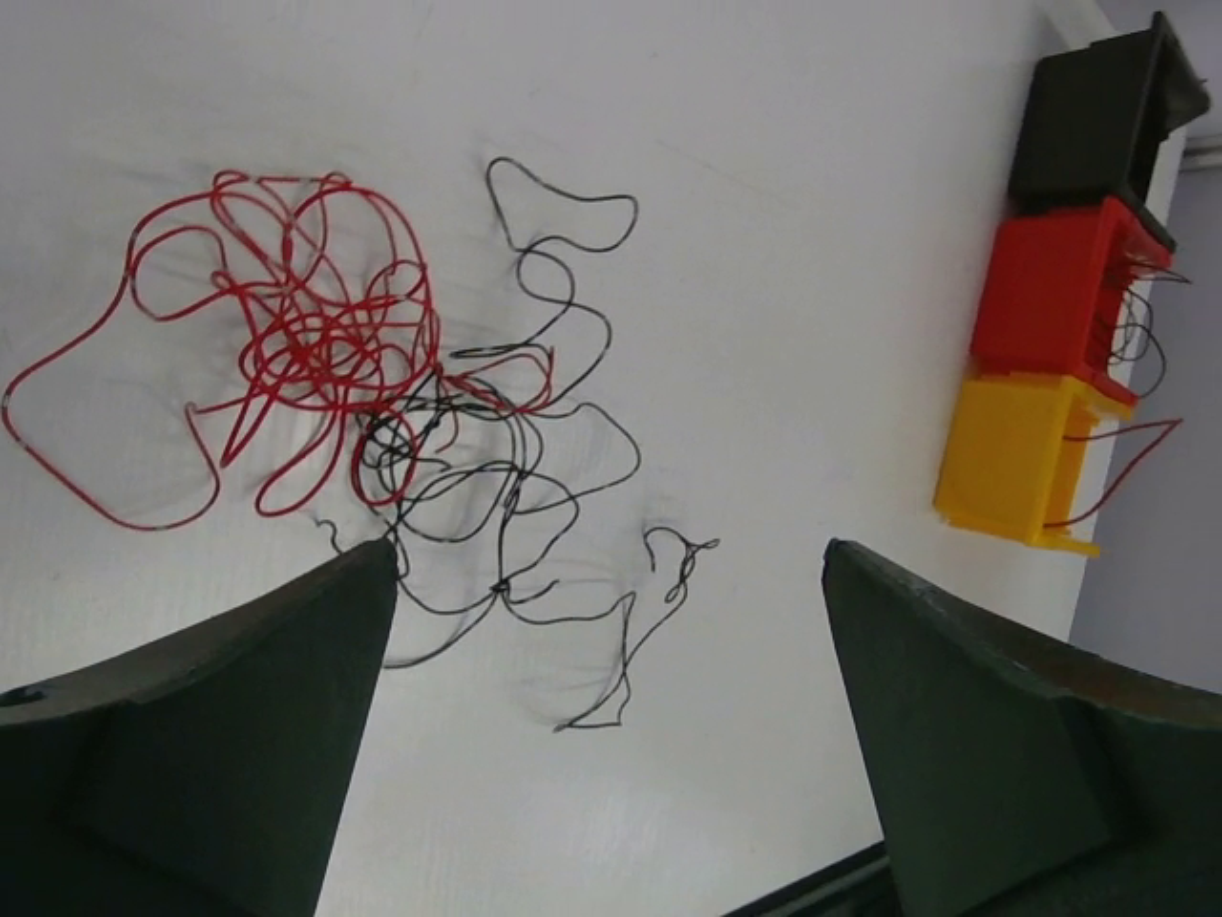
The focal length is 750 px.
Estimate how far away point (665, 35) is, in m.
0.333
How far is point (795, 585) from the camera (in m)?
0.472
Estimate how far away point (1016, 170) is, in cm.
54.5
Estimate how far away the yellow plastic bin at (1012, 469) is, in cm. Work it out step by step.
Real size: about 11.4 cm
Edges: (1012, 539), (1051, 377)
Apparent size = sqrt((1051 - 1012)^2 + (539 - 377)^2) = 167 px
Depth = focal length * real size / apparent size = 750 * 11.4 / 167 = 51.2 cm
